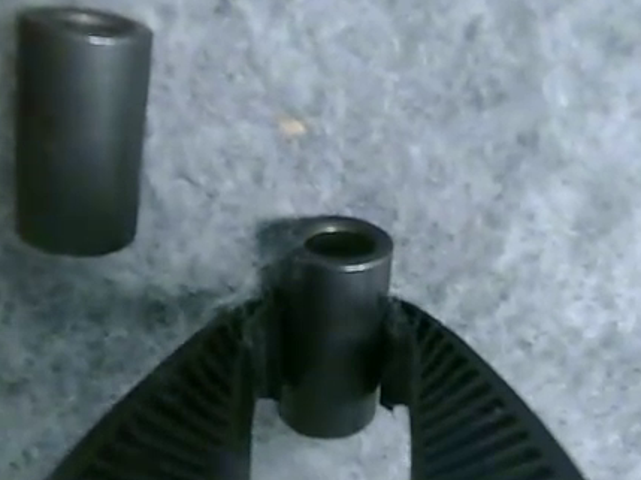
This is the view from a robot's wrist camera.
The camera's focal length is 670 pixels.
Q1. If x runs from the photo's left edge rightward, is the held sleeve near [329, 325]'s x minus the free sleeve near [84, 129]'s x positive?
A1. yes

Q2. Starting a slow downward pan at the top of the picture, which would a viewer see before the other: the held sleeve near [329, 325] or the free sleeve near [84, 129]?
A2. the free sleeve

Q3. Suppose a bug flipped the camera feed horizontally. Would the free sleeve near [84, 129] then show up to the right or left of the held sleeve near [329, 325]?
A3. right

